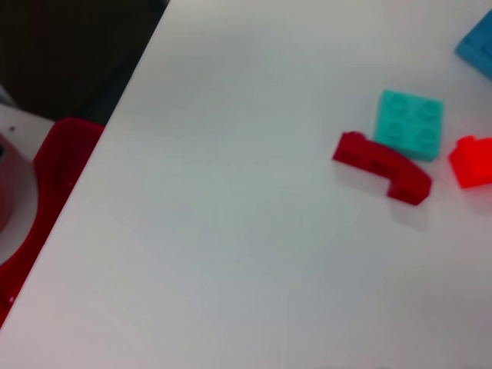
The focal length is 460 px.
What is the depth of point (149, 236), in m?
0.217
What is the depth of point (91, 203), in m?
0.223
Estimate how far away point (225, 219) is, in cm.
22.2
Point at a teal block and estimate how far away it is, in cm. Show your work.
Pixel: (409, 127)
Edges: (377, 120), (441, 131)
Apparent span = sqrt((441 - 377)^2 + (131 - 120)^2) = 65 px
Actual span ≈ 3.1 cm
Distance from the camera = focal length * actual span / apparent span = 460 * 3.1 / 65 = 21.9 cm
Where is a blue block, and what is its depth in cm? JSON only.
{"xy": [473, 49], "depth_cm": 25.1}
